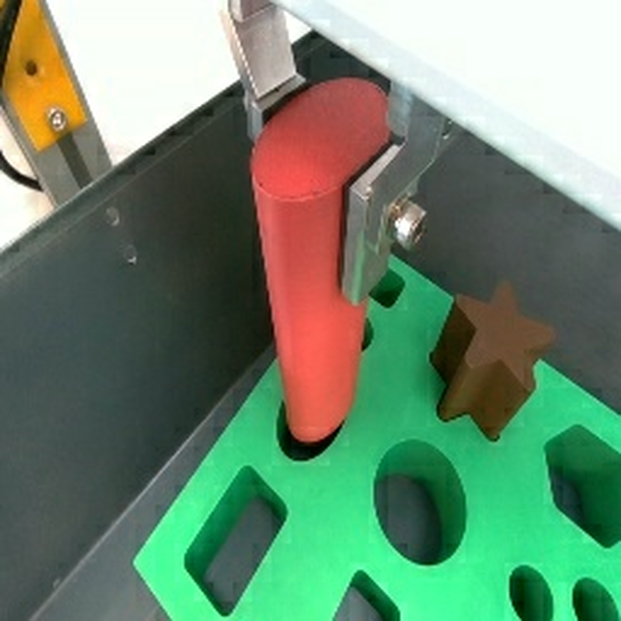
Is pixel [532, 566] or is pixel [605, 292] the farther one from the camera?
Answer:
pixel [605, 292]
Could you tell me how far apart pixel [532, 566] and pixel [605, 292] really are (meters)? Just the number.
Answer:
0.157
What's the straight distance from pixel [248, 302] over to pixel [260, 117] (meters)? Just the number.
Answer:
0.167
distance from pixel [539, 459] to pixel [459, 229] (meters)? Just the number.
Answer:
0.147
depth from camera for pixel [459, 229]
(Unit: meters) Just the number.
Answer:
0.312
